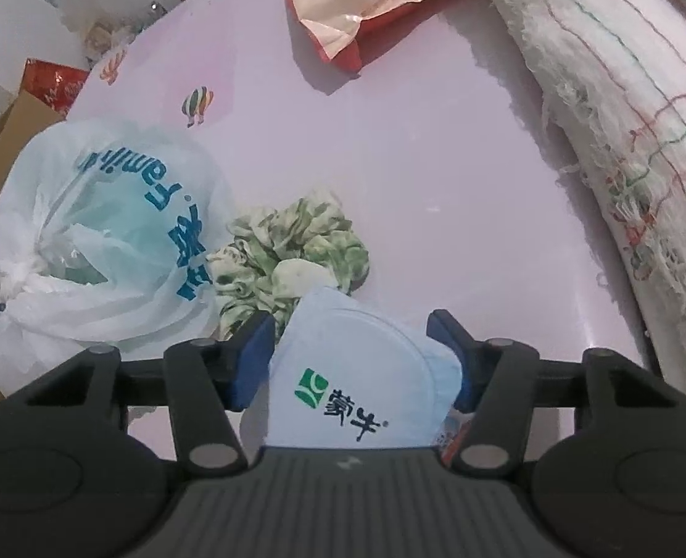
### Distance of the sheet near (405, 115) from the lens, in inches? Round it. Just the number.
9

### Which lies at the greater depth: the folded white blanket near (650, 83) or the knotted white plastic bag near (95, 236)?
knotted white plastic bag

### Of the spot at (254, 181) and the spot at (89, 16), which sits deeper in the scene?
spot at (89, 16)

### What's the camera depth reading for the spot at (580, 257), in inches? Round it. Just the number.
6

### I want to know how far the spot at (490, 23) is from the camera. [inches] Round it. Just the number.
9

### Give me the depth of the spot at (60, 45). [inches] Round it. Just the number.
57

### which one closer to camera, the spot at (547, 245) or the spot at (375, 93)?
spot at (547, 245)

### What distance is there between the knotted white plastic bag near (95, 236) and the sheet near (405, 115), in inches? Round it. Just the number.
7

